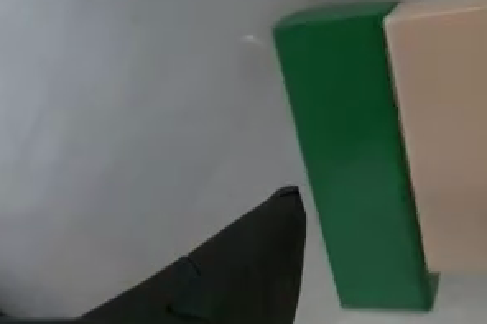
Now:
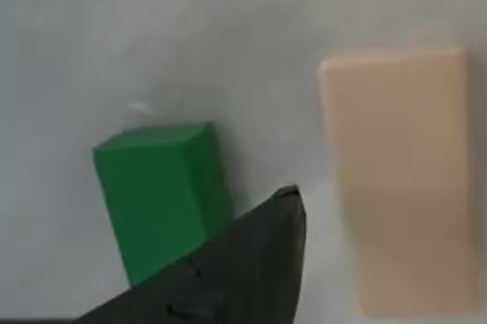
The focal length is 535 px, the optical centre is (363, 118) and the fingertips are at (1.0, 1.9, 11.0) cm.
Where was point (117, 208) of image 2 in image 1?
[296, 91]
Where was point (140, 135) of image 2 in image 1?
[321, 12]
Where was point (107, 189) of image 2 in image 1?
[286, 72]
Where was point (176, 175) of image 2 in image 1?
[362, 55]
